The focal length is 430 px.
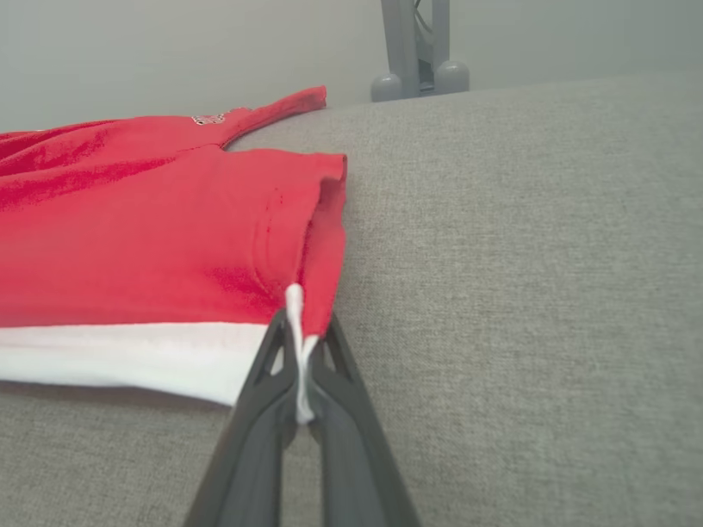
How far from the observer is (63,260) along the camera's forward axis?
0.571 feet

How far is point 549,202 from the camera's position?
18.6 cm

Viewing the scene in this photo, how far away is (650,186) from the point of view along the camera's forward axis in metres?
0.184

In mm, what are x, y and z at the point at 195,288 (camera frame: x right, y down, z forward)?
(-58, 9, 153)

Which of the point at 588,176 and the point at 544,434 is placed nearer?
the point at 544,434

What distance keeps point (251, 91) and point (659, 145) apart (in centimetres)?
48.0

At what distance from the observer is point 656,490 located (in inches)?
4.40

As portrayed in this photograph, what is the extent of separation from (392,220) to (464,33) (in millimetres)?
404

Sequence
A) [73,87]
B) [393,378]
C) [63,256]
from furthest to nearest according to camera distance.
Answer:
[73,87], [63,256], [393,378]

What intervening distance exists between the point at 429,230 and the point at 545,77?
440 millimetres

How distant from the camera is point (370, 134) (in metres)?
0.252

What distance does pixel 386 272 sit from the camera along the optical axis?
6.82 inches

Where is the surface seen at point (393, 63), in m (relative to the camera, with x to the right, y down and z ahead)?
(0.048, -0.239, 0.524)

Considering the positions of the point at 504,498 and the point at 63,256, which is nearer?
the point at 504,498

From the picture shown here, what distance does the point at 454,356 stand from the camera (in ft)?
0.473

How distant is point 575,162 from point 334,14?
386 millimetres

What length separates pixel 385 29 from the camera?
19.56 inches

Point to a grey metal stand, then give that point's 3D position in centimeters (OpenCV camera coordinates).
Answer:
(399, 17), at (5.2, -27.3, 48.8)
